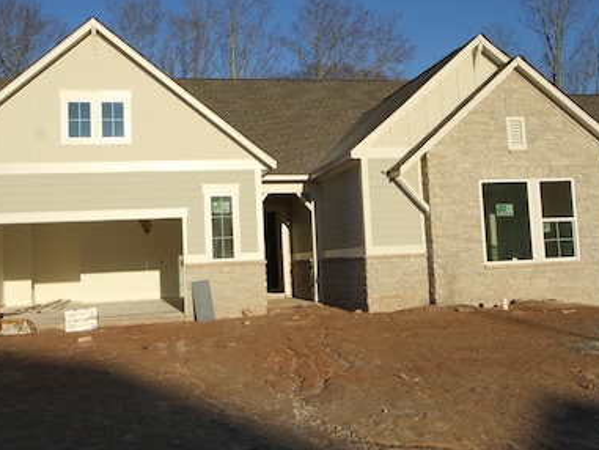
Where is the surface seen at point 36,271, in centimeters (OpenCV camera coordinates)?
(-715, 126, 2127)

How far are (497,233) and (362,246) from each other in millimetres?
2994

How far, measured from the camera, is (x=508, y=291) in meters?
17.0

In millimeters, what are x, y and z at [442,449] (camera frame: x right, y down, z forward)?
(1285, 2009, 7108)

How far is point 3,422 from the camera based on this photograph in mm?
8090

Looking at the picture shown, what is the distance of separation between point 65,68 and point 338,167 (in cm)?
646

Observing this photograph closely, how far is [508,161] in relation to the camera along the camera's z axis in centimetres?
1734

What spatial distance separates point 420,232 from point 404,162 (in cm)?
157

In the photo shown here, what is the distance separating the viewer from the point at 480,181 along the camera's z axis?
17.2 metres

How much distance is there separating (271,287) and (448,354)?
11.4 metres

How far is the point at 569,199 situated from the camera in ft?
57.9

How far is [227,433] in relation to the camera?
757cm

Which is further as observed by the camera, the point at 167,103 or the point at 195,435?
the point at 167,103

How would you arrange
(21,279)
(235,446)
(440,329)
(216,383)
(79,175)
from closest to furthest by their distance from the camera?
(235,446) < (216,383) < (440,329) < (79,175) < (21,279)

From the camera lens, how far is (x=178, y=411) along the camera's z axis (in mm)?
8504

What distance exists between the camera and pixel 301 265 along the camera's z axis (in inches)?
831

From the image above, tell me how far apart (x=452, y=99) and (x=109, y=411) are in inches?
472

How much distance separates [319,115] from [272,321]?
8731mm

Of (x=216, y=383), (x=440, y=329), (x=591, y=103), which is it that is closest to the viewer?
(x=216, y=383)

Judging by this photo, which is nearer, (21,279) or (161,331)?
(161,331)

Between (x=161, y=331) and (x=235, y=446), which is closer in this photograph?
(x=235, y=446)

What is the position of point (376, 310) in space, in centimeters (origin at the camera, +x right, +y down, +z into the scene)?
(164, 181, 1668)

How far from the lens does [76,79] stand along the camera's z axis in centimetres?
1660
